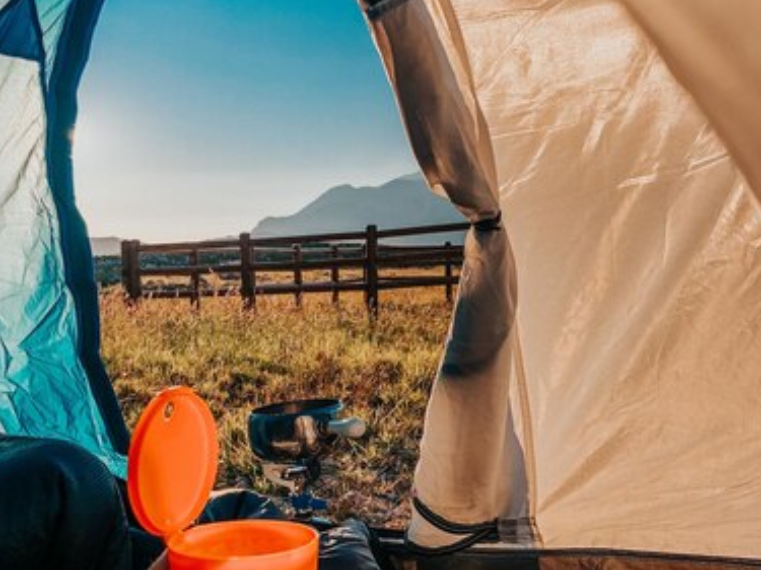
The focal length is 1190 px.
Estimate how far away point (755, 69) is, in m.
0.769
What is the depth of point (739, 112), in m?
0.794
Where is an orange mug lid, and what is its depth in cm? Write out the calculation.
Position in the image: (171, 461)
Endpoints: (161, 534), (183, 388)
Apparent span = sqrt((183 - 161)**2 + (534 - 388)**2) = 148 px
Real span ~ 7.5 cm
Distance = focal length * real span / apparent span = 1190 * 7.5 / 148 = 60.3 cm
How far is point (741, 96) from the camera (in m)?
0.786
